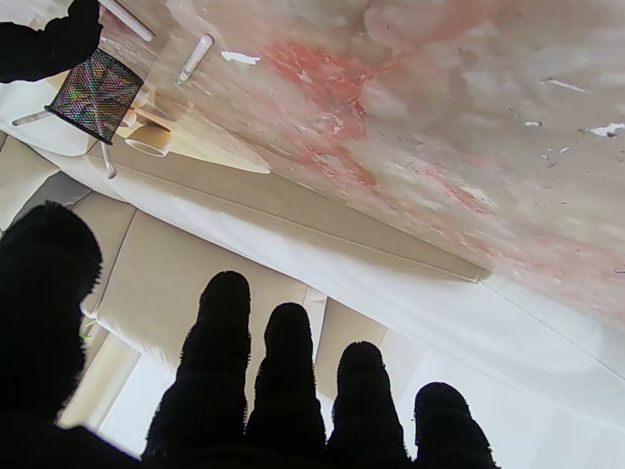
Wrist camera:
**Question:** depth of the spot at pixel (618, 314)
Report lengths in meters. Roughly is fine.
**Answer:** Close to 0.40 m.

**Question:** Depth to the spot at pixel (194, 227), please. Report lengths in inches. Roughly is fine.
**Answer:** Somewhere near 25 in.

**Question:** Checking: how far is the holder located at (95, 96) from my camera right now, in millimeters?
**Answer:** I'd estimate 472 mm.

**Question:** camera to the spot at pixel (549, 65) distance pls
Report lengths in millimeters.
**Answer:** 143 mm or so.

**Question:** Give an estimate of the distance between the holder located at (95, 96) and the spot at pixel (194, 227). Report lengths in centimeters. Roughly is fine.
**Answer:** Looks like 25 cm.

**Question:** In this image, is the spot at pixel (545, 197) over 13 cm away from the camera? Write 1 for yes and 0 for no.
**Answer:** 1

